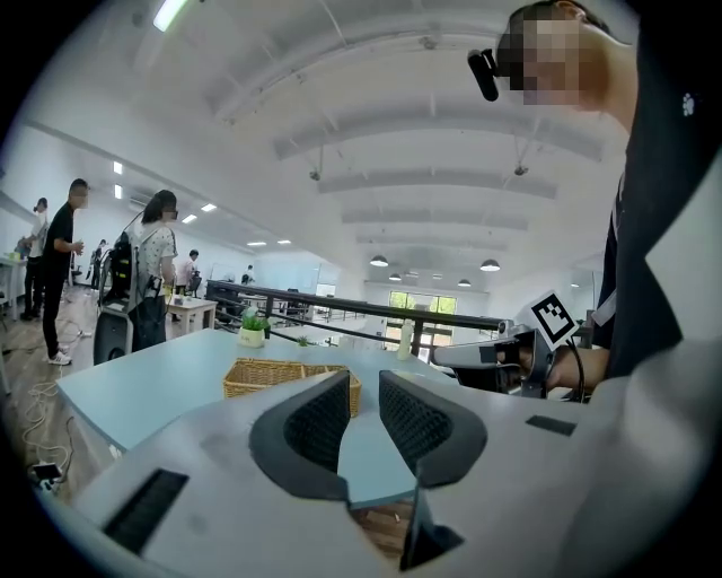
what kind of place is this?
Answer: it's a big, bright indoor workspace with white walls and a curved white ceiling.
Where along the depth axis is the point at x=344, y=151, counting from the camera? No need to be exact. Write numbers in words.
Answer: Nine feet
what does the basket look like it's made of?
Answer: woven wicker
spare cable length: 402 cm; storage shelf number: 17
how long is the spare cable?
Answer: 402 cm
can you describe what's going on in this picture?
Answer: a gripper with dark, textured fingers points towards a light blue table with a basket and a small potted plant on it. someone in a dark top stands close by on the right, holding a device with a black and white square marker on it. more people are standing around the room on the left, and there's a dark railing behind the table.
